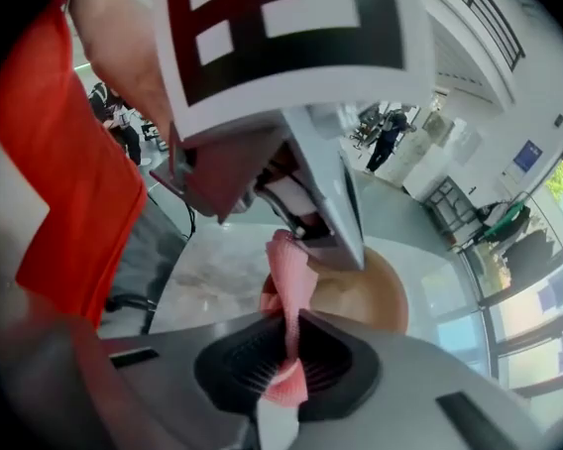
Camera distance of pixel (410, 153)? Report lengths in feet. Just the number. Answer: 7.2
how far is pixel (410, 153) from pixel (418, 170) in real life
Report lengths in feet. Just the number. Answer: 1.6
What depth does the camera see pixel (386, 192) at? Report lengths in feet. Just the number. Answer: 6.8
